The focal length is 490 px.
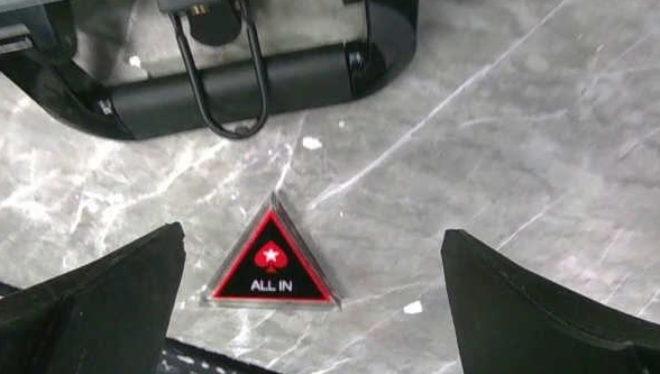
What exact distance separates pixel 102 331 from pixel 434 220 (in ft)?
0.538

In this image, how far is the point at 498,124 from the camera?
210mm

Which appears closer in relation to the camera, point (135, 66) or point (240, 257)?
point (135, 66)

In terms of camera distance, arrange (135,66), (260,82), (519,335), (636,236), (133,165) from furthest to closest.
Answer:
(636,236), (133,165), (135,66), (260,82), (519,335)

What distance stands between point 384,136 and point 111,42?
11.7 centimetres

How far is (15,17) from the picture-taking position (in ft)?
0.457

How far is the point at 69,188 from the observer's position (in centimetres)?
21.9

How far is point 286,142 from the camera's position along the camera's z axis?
211 millimetres

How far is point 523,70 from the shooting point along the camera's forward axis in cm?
19.9

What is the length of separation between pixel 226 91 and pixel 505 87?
4.50 inches

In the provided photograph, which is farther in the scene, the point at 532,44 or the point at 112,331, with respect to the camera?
the point at 532,44

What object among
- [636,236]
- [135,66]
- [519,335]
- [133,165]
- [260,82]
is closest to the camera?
[519,335]

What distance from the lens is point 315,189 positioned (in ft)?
0.730

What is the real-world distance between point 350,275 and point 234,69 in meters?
0.121

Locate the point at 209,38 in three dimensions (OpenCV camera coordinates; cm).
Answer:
(-4.2, -5.1, 16.7)

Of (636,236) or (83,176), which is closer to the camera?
(83,176)

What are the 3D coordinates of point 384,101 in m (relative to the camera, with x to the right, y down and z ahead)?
(0.023, -0.036, 0.204)

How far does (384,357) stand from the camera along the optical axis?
0.895 feet

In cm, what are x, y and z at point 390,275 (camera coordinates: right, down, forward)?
(3.0, 4.4, 24.6)

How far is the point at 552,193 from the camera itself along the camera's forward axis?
0.227 metres

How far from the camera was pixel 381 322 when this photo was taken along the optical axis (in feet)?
0.855

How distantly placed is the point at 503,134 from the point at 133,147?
16.1 centimetres

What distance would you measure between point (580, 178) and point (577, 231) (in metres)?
0.030
